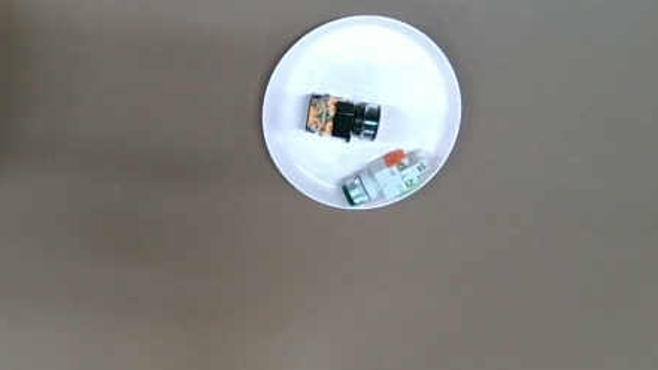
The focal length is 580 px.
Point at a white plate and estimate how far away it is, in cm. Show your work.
Location: (363, 58)
Opposite edges: (263, 112), (460, 112)
Span in the image = 460 − 263 = 197 px
Real span ≈ 18.5 cm
Distance = focal length × real span / span in the image = 580 × 18.5 / 197 = 54.5 cm
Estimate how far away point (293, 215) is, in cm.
60.1
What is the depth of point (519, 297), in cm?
61.4
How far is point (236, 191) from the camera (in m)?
0.597
